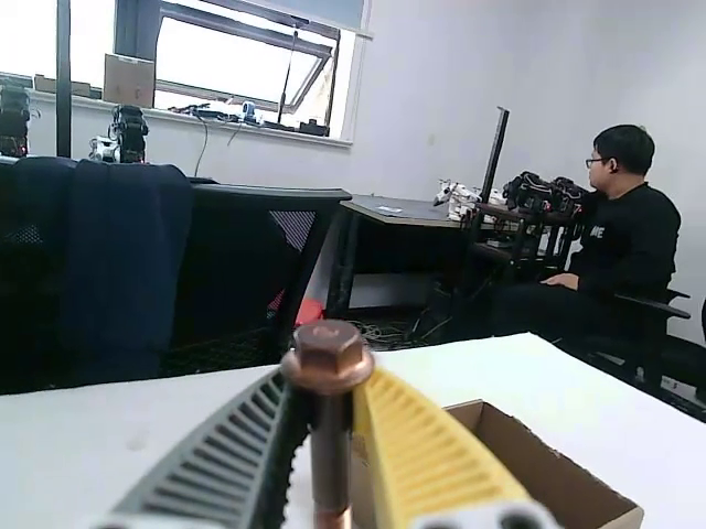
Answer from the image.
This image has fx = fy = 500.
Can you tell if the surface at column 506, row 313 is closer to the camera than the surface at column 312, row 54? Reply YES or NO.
YES
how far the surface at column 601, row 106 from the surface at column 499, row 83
0.59 metres
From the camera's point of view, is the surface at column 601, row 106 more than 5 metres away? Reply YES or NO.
NO
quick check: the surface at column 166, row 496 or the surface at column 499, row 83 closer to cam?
The surface at column 166, row 496
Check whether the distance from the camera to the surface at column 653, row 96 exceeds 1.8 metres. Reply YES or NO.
YES
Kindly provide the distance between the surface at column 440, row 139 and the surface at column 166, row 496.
3.03 metres
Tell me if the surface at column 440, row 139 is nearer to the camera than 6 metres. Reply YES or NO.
YES
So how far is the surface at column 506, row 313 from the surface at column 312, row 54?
1.61 metres
